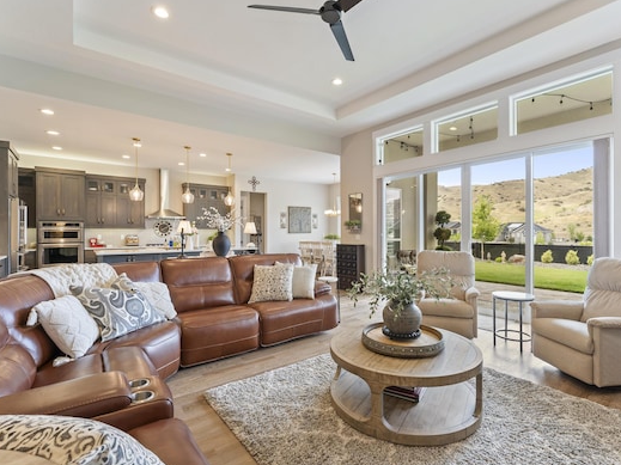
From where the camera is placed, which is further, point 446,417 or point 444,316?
point 444,316

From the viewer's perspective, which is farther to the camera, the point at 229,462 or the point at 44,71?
the point at 44,71

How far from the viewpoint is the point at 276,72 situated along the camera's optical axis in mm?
4580

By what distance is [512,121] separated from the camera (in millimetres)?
4254

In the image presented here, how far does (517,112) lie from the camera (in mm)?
4260

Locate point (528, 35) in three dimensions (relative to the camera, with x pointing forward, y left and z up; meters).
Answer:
(3.29, -2.31, 2.08)

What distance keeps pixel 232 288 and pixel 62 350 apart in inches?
70.1

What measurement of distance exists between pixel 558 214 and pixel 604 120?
45.7 inches

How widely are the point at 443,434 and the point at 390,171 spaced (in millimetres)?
4773

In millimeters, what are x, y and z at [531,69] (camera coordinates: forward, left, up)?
(3977, -2845, 2079)

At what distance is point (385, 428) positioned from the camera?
1.85m

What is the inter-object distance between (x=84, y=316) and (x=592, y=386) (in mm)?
3907

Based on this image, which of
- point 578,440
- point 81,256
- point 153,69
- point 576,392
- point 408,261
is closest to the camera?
point 578,440

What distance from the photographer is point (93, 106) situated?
14.9 ft

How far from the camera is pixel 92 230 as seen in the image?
812 centimetres

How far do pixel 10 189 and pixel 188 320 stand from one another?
4033mm

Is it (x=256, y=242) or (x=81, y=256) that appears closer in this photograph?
(x=81, y=256)

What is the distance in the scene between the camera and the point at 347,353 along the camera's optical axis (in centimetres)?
211

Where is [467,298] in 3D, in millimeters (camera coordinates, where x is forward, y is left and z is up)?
(3404, -1732, -726)

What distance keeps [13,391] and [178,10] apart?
3431mm

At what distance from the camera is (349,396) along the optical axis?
2272mm

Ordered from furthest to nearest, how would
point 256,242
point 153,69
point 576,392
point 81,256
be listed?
point 256,242 → point 81,256 → point 153,69 → point 576,392

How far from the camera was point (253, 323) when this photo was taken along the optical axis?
3.30 meters
